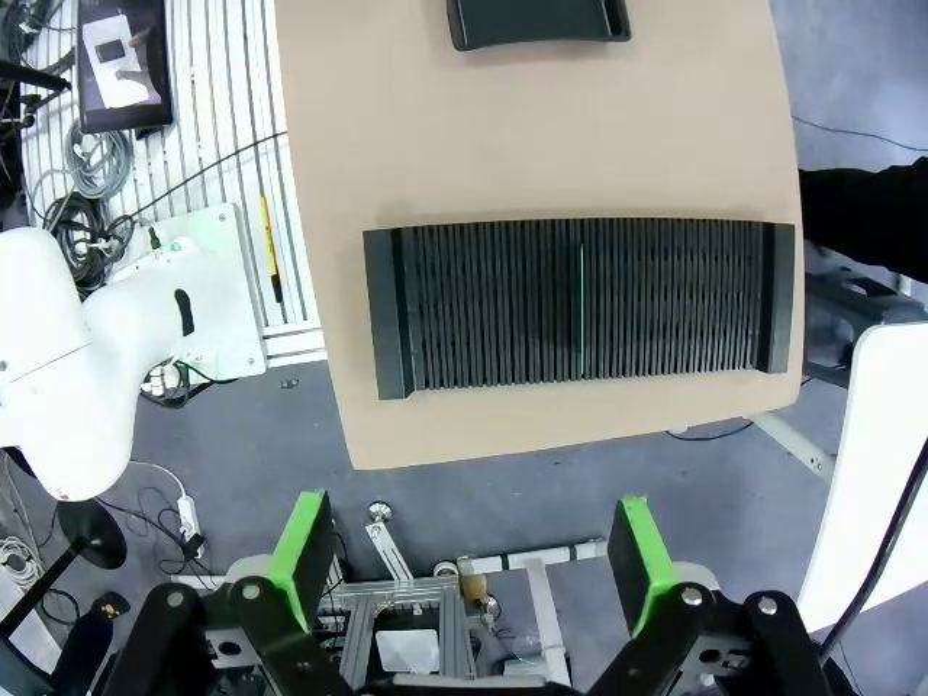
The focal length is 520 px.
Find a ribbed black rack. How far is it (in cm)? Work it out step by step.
Pixel: (480, 305)
Endpoints: (576, 220), (588, 379)
Size in the image = √((588 − 576)² + (379 − 220)²) = 159 px
True size ≈ 17.6 cm
Depth = focal length × true size ÷ size in the image = 520 × 17.6 ÷ 159 = 57.6 cm
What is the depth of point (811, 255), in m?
1.45
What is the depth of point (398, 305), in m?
0.52
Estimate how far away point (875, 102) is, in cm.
128.5
